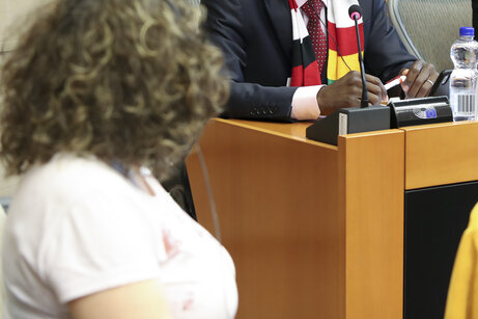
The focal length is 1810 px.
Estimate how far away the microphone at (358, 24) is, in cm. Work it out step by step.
Opposite edges: (354, 4), (367, 107)
Physical size across the line of sight ≈ 21.9 cm
Apparent size = √((367 - 354)² + (107 - 4)²) = 104 px
Distance = focal length · physical size / apparent size = 1810 · 21.9 / 104 = 381.1 cm
